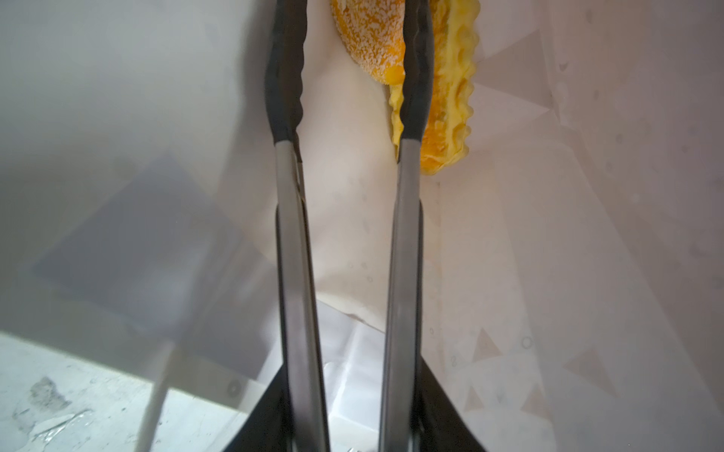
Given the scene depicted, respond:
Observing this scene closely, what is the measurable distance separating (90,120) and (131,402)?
140mm

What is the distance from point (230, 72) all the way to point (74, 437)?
0.654ft

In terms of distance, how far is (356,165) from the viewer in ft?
0.733

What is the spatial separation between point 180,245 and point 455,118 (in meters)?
0.213

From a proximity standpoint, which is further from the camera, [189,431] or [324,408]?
[189,431]

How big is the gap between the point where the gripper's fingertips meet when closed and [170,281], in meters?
0.120

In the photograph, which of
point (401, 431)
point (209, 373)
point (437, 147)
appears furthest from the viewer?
point (437, 147)

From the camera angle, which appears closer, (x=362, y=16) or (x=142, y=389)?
(x=142, y=389)

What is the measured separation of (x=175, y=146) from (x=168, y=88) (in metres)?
0.028

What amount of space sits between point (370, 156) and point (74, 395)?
0.232 metres

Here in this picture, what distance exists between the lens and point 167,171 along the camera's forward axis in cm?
14.0

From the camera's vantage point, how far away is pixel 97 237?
0.125 meters

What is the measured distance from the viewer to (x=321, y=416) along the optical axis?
0.217ft

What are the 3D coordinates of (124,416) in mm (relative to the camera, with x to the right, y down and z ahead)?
(-127, 100, 140)

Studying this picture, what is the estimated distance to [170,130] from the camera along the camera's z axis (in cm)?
13.8

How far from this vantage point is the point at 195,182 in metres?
0.149

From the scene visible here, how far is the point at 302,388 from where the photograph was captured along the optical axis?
0.065m

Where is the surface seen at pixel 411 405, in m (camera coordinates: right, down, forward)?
(0.014, 0.044, 0.065)

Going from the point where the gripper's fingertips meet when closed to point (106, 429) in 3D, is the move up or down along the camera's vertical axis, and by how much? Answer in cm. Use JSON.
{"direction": "down", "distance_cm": 5.3}

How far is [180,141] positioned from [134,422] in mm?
150

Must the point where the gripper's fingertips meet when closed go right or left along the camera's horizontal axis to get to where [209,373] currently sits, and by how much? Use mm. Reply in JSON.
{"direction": "left", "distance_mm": 94}

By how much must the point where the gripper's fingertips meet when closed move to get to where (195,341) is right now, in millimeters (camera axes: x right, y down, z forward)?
(-99, 18, 64)

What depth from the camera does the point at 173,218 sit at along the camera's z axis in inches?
5.68

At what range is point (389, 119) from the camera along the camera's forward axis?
24.3 cm

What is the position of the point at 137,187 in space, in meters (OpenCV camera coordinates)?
(-0.114, -0.017, 0.133)

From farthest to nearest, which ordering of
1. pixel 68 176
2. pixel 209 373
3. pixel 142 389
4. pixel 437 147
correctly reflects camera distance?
1. pixel 437 147
2. pixel 209 373
3. pixel 142 389
4. pixel 68 176

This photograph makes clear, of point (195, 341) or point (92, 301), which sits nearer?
point (92, 301)
